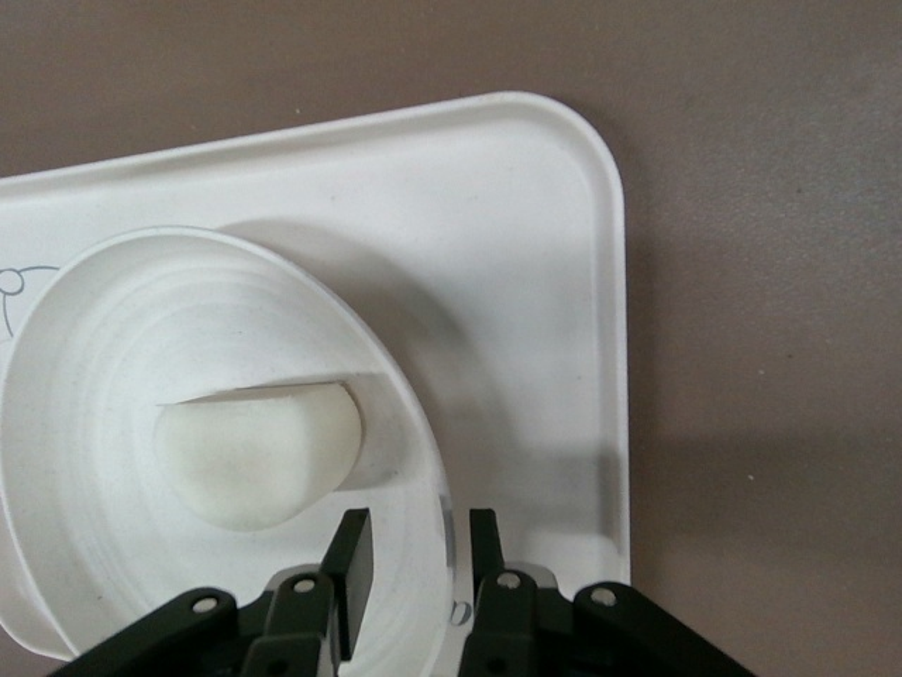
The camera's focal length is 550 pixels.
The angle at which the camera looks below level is 70°.
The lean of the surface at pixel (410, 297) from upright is 90°.
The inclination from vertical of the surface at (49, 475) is 46°.
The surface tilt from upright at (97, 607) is 35°.
